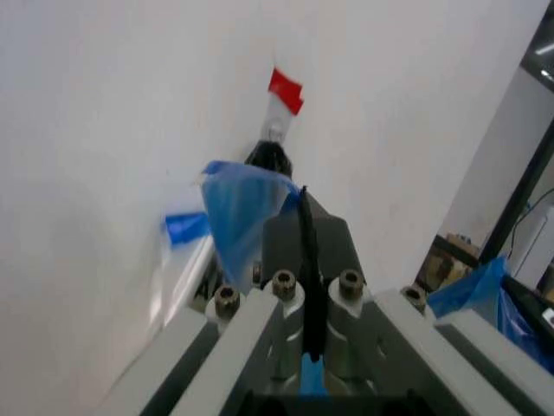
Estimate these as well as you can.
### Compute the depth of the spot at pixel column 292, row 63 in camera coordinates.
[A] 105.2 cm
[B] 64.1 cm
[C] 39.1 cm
C

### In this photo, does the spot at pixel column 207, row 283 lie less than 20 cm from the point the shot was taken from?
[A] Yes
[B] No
B

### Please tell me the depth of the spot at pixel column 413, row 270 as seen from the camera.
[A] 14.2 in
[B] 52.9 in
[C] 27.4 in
C

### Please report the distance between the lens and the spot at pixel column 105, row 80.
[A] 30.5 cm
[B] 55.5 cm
A

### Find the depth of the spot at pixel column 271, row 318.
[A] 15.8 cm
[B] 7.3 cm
B

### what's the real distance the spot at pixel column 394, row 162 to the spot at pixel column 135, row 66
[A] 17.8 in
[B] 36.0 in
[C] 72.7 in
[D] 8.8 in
A

